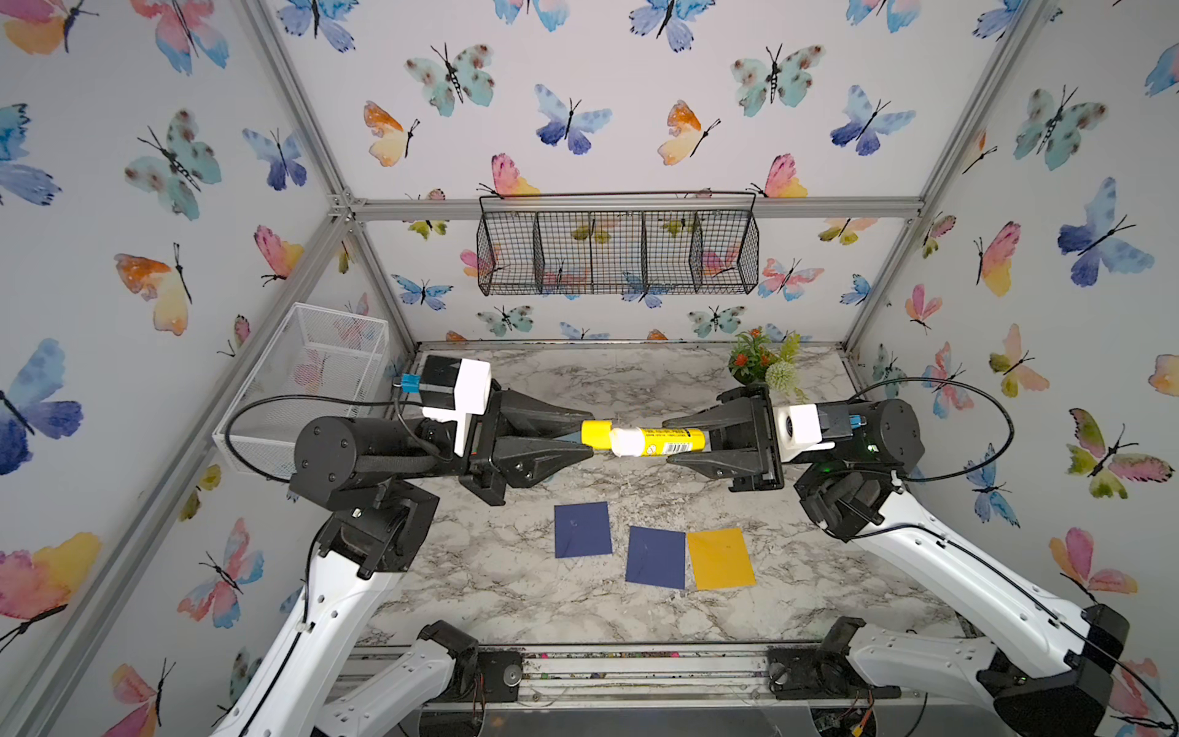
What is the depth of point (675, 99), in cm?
82.7
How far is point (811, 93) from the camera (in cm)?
81.6
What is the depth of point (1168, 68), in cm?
54.8
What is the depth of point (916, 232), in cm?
98.5
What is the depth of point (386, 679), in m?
0.557
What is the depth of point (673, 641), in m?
0.793
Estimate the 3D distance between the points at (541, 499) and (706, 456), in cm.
61.7
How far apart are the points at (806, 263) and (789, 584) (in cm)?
70.8
